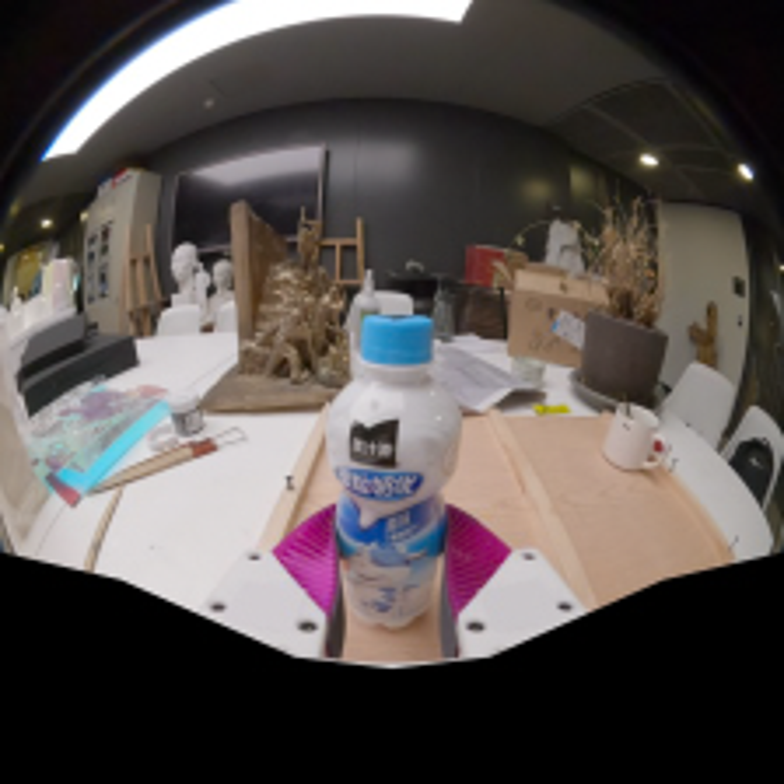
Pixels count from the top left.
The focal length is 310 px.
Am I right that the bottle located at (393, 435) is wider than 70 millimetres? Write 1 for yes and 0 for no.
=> 0
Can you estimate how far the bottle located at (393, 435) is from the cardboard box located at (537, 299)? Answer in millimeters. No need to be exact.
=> 881 millimetres
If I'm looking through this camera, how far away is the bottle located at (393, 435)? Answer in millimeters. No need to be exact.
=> 98 millimetres
